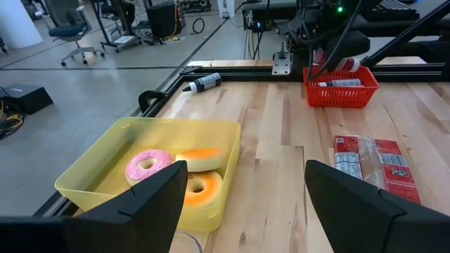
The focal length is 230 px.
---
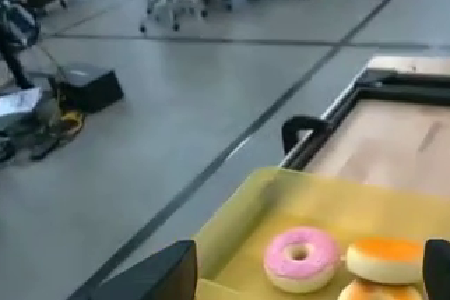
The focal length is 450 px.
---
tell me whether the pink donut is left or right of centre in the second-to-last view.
Left.
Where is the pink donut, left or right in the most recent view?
Right.
